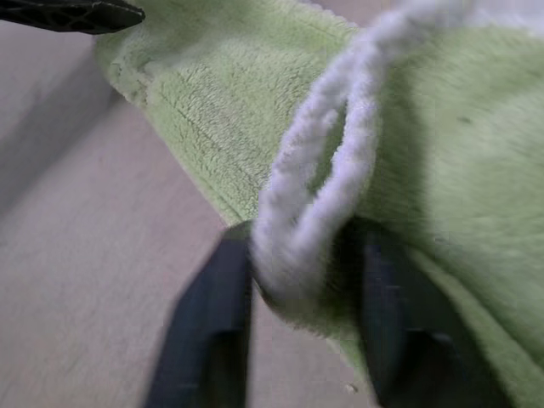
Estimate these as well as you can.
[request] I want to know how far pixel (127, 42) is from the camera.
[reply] 17.9 centimeters
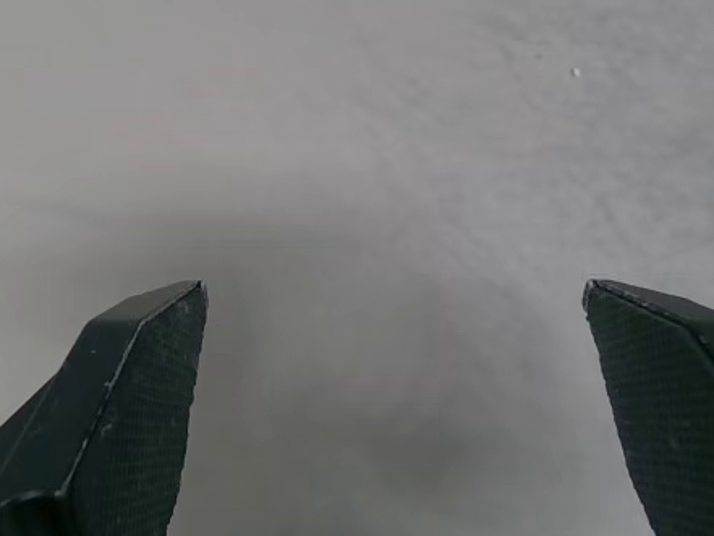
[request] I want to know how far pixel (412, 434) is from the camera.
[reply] 13.7 centimeters
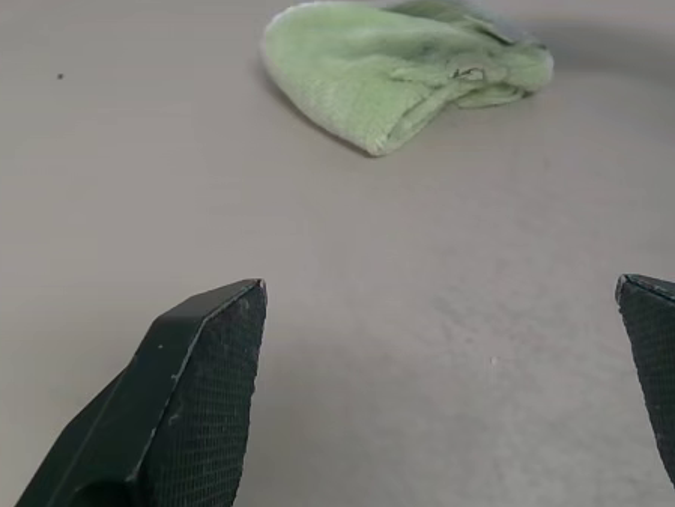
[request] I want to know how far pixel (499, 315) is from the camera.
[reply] 25.0 centimeters
